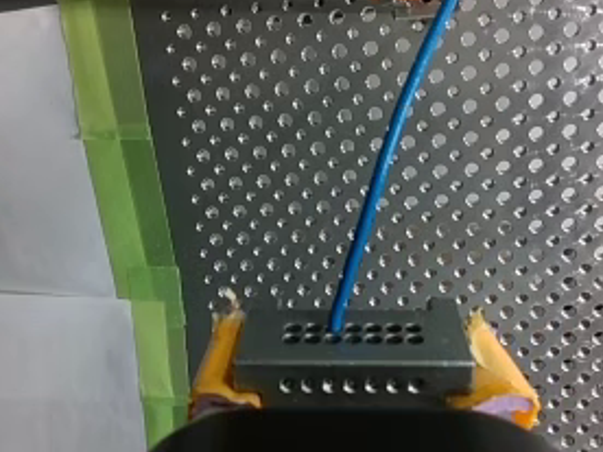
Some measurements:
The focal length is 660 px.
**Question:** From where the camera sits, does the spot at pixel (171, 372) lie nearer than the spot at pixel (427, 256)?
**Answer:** No.

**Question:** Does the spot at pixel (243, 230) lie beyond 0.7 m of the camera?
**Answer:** No.

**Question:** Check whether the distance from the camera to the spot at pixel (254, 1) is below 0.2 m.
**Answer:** No.

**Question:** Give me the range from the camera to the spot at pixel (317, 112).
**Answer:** Roughly 0.432 m from the viewpoint.

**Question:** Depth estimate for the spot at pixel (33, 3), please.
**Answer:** Roughly 0.455 m from the viewpoint.

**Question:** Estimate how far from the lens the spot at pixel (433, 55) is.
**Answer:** About 0.406 m from the camera.

